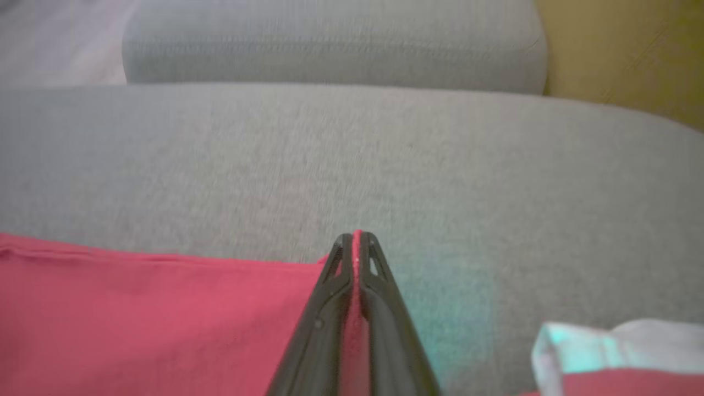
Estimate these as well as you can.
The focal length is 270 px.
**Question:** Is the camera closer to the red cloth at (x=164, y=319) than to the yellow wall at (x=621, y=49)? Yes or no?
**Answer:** yes

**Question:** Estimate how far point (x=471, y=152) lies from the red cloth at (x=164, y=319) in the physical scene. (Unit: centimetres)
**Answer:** Roughly 17.4 centimetres.

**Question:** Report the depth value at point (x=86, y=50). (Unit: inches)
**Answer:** That's 36.1 inches.

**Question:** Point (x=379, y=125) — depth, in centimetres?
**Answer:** I'd estimate 17.4 centimetres.

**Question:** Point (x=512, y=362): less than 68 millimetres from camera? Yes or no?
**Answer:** no

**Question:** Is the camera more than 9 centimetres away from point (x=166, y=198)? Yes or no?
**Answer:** yes

